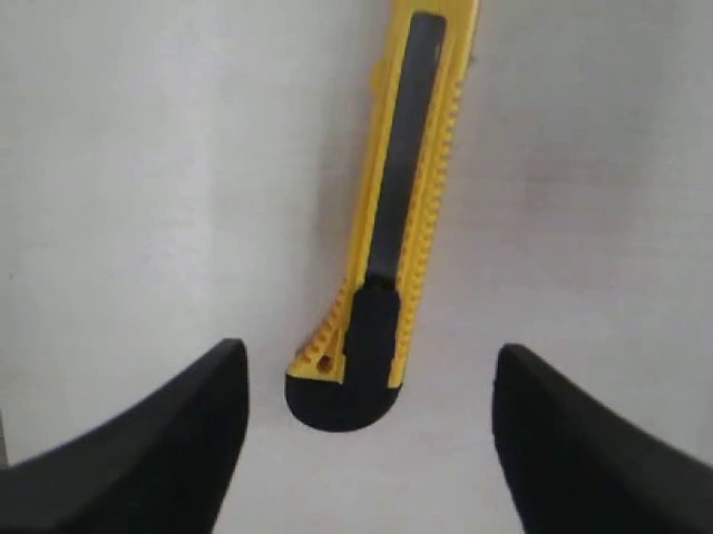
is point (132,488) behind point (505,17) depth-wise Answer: Nope.
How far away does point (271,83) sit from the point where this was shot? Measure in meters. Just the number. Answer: 0.16
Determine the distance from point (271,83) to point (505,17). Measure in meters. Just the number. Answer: 0.07
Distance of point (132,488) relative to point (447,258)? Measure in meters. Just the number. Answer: 0.13
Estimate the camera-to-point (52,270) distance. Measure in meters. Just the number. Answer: 0.18
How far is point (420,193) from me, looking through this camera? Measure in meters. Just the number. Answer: 0.16
